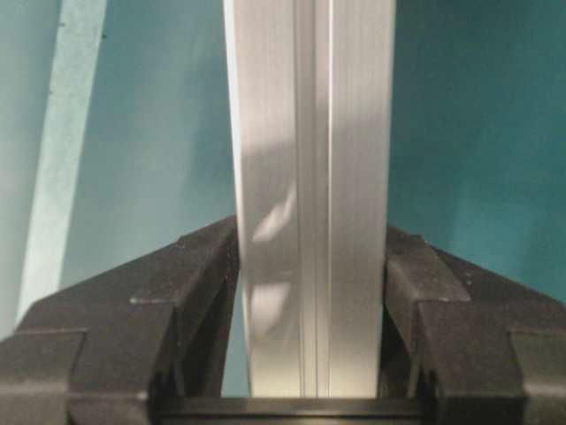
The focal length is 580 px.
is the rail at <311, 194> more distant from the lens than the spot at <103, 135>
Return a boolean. False
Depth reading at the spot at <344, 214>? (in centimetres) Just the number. 11.2
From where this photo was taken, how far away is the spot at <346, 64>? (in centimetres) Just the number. 10.3
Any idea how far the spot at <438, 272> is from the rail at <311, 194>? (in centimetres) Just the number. 2.9
